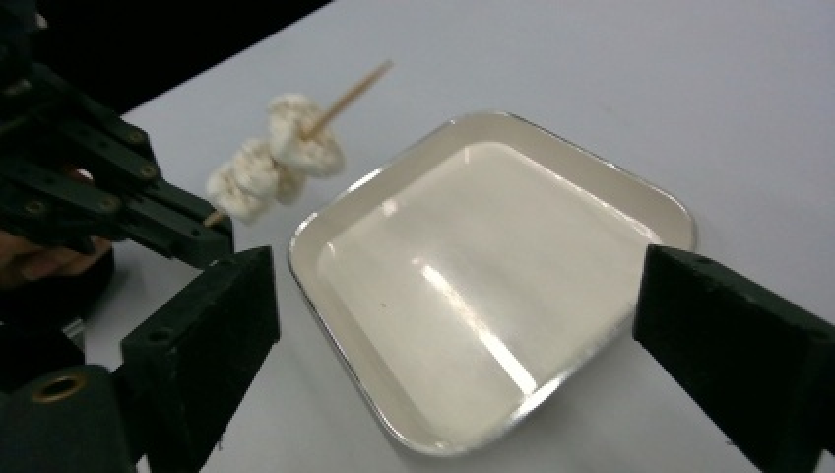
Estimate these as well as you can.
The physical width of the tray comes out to 15.0 cm.
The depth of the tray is 20.7 cm.
